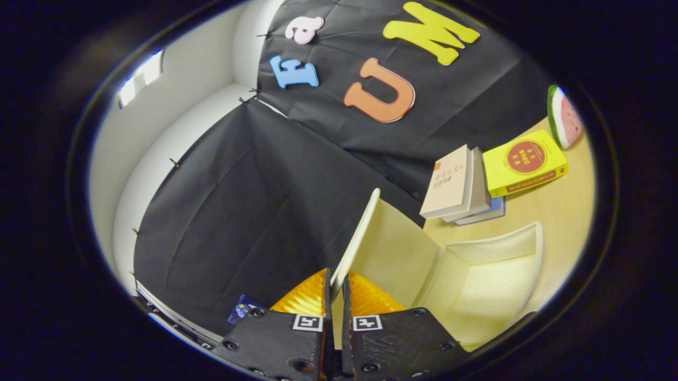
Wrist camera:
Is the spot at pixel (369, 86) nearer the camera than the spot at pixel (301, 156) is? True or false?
True.
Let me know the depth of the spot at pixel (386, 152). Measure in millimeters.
About 877 millimeters from the camera.
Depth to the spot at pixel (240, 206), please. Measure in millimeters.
It's 836 millimeters away.
